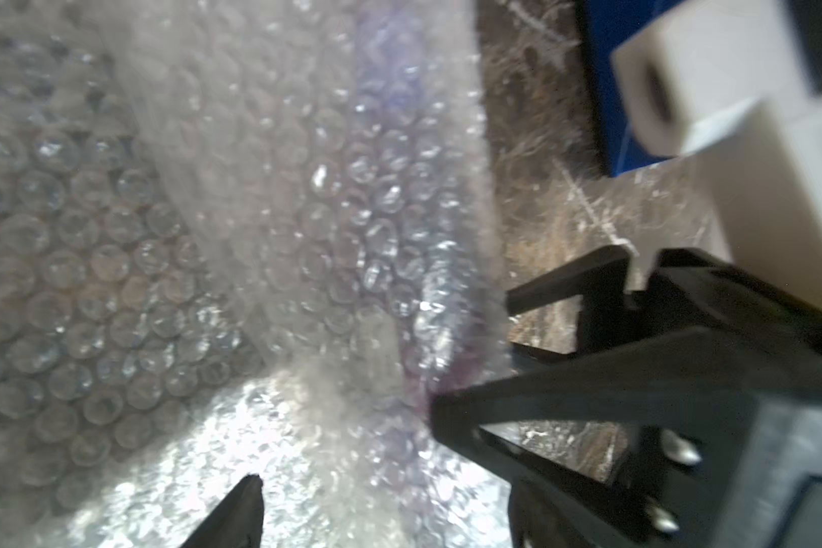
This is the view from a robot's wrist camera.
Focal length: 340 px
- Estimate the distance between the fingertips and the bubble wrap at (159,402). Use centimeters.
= 7.8
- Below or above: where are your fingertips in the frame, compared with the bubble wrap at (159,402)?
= below
